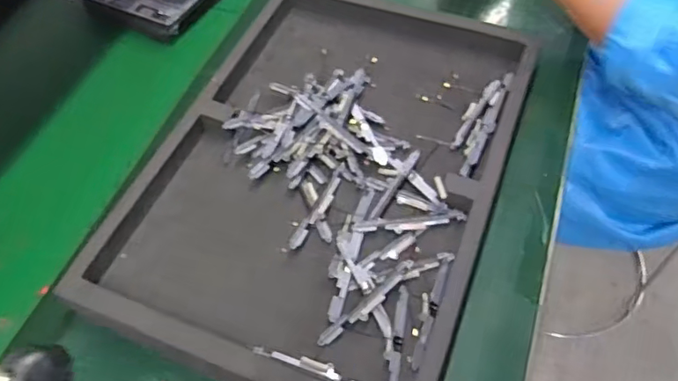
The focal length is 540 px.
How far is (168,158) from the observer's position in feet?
1.583

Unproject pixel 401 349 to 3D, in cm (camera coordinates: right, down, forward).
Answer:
(4.6, 11.9, 40.0)

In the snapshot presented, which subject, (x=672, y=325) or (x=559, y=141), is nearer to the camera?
(x=559, y=141)

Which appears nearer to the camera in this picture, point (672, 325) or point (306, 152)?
point (306, 152)

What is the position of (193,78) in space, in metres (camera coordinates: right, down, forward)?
(-0.162, -0.123, 0.599)

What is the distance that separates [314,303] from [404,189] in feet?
0.434

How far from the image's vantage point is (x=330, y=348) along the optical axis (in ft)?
1.327

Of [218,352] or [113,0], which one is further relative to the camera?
[113,0]

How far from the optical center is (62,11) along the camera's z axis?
0.710m

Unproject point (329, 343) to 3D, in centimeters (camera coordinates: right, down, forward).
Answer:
(-0.7, 11.7, 40.6)

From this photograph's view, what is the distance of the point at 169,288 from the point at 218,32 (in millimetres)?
336

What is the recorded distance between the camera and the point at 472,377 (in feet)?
1.334

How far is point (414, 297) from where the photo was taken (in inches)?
16.69

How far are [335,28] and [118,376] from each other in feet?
1.346

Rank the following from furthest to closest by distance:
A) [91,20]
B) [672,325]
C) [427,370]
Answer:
[672,325], [91,20], [427,370]

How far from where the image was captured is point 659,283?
1.171m

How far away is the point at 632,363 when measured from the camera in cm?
110.0

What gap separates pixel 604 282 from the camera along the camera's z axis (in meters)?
1.150

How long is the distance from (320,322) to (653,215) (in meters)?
0.540

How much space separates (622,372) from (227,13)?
101.0 cm

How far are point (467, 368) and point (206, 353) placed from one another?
0.197 m

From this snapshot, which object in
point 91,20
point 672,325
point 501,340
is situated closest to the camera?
point 501,340

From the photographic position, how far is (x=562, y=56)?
23.35 inches
